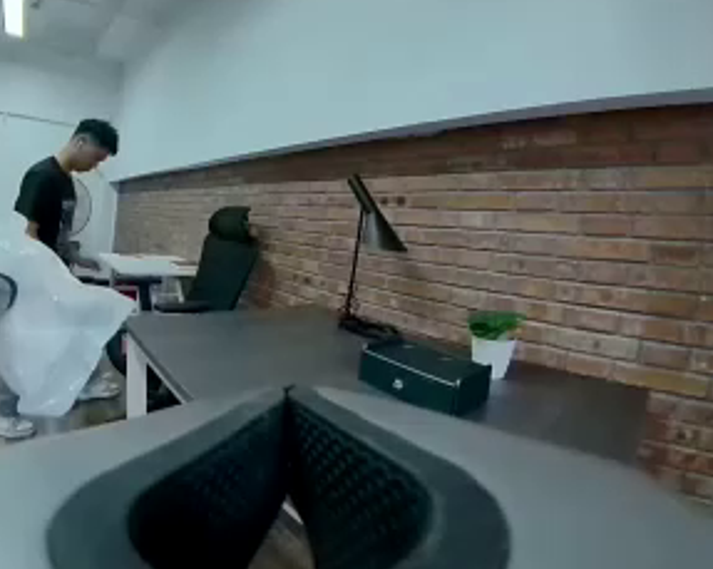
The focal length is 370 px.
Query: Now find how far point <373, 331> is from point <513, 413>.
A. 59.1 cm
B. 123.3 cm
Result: A
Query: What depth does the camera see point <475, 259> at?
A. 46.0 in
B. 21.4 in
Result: A
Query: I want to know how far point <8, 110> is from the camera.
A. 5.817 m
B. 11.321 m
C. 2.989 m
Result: C
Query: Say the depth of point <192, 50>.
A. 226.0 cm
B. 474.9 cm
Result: A
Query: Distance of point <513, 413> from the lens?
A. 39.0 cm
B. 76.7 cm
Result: B
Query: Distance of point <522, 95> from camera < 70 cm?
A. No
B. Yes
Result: A
